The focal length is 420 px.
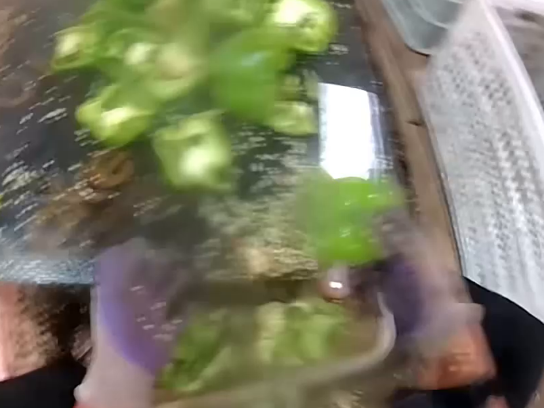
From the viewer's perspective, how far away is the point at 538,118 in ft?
1.55

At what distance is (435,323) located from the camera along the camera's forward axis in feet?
1.01

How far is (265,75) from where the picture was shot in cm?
52.5

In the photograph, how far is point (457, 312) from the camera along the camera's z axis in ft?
1.00

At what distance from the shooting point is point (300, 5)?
56.9 centimetres

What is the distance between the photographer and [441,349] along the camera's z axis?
30.8 centimetres

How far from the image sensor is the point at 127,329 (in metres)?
0.33

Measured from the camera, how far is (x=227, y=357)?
1.849 feet

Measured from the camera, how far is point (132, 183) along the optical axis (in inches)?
19.84
